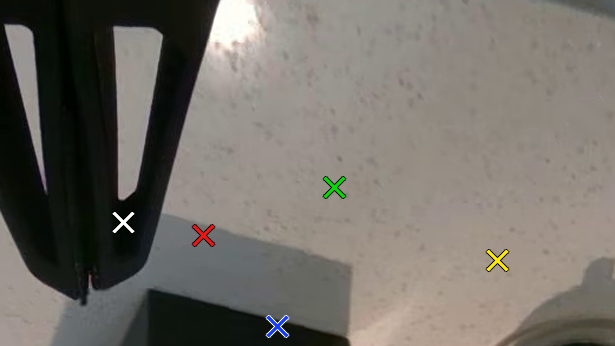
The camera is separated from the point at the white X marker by 11 centimetres.
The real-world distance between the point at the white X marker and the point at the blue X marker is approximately 35 centimetres.
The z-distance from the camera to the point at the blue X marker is 46 centimetres.
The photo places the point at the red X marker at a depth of 42 centimetres.
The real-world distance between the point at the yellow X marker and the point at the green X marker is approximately 11 centimetres.
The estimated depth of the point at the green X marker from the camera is 41 centimetres.
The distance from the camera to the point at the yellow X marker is 46 centimetres.
